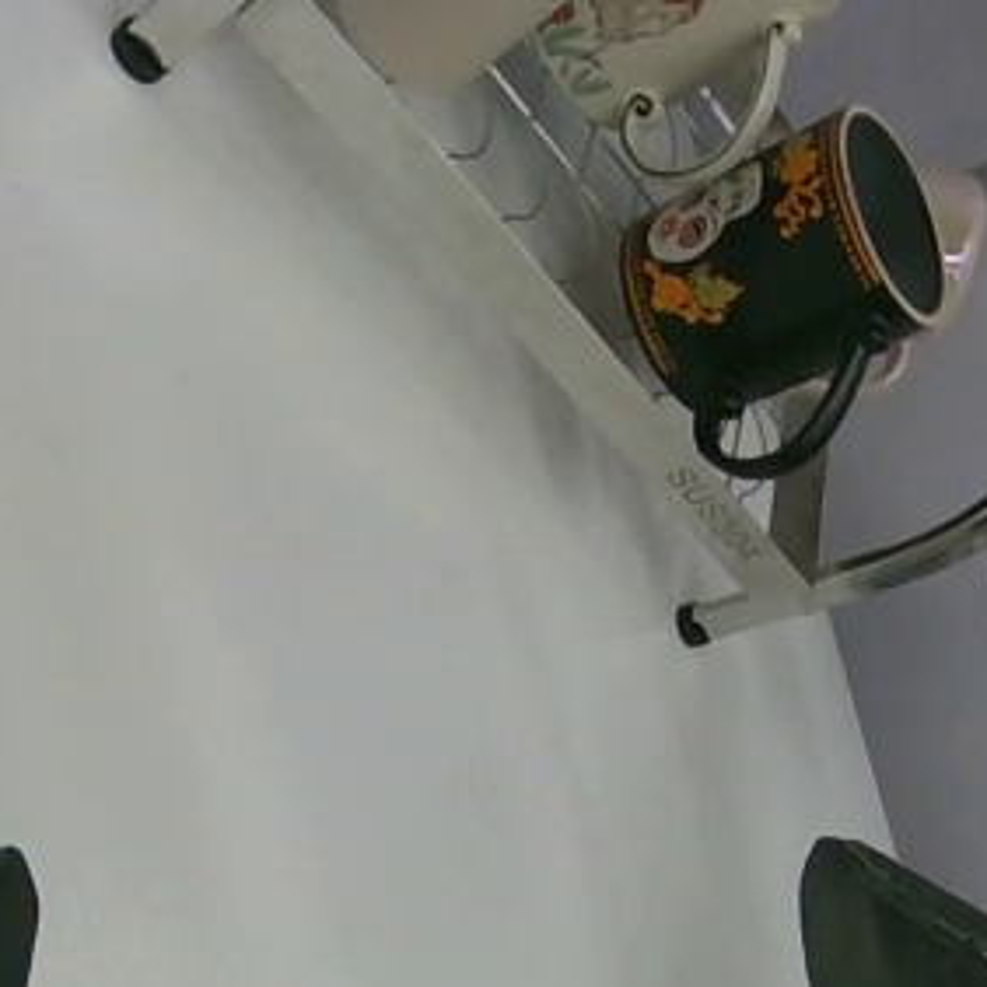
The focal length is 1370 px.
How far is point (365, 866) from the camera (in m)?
0.50
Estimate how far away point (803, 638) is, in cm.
80.3
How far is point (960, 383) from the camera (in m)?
0.82
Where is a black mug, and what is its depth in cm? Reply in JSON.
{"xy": [778, 278], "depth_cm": 58.3}
